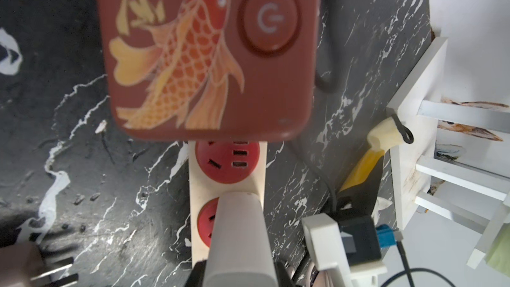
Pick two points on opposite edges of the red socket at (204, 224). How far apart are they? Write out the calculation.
Physical size ~ 2.4 cm
Edge pixels: (202, 240), (209, 201)
Size in pixels = sqrt((209 - 202)**2 + (240 - 201)**2) = 40 px
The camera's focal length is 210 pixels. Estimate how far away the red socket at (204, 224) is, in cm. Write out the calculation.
Depth = focal length * physical size / size in pixels = 210 * 2.4 / 40 = 12.6 cm
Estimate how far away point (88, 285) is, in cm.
15.0
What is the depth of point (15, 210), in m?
0.11
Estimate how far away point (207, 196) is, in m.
0.13
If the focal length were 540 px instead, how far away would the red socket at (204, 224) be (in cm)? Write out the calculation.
Depth = focal length * physical size / size in pixels = 540 * 2.4 / 40 = 32.4 cm
